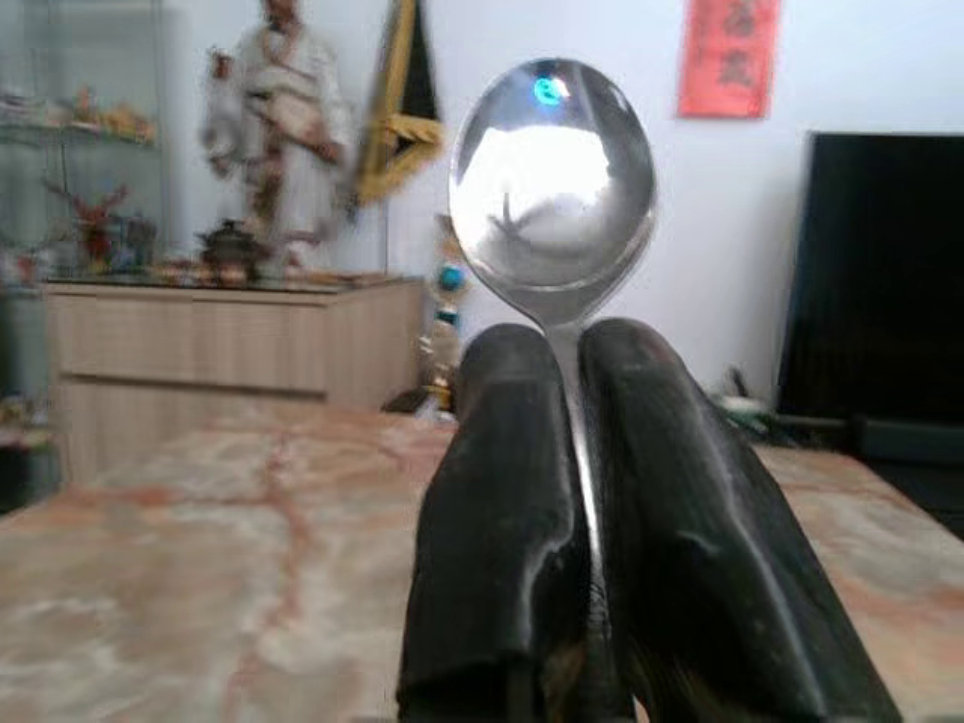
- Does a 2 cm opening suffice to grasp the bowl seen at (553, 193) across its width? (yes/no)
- no
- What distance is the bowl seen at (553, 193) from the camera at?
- 11.6 cm
